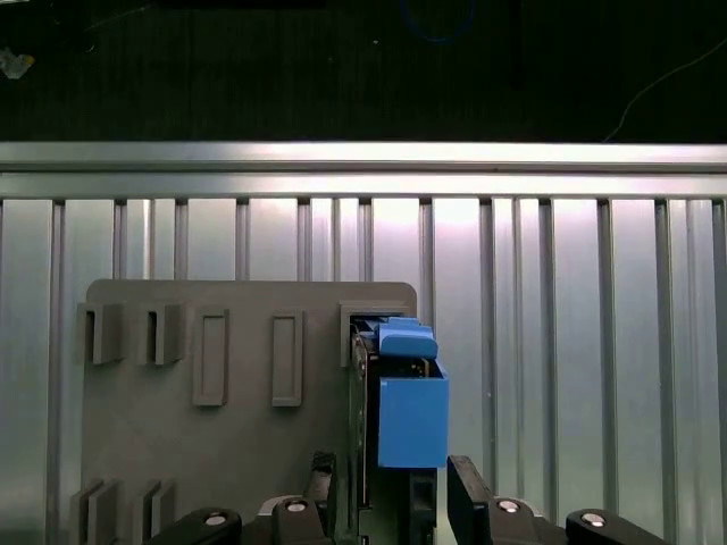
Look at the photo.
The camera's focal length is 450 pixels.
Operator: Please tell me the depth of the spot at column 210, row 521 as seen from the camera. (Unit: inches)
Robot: 3.8in
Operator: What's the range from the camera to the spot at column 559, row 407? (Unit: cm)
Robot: 29.3cm
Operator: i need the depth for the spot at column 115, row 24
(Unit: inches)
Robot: 43.3in
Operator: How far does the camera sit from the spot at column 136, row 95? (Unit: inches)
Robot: 43.2in
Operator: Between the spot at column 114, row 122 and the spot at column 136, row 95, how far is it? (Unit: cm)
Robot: 8.5cm
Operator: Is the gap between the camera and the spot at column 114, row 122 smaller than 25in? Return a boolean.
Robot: false
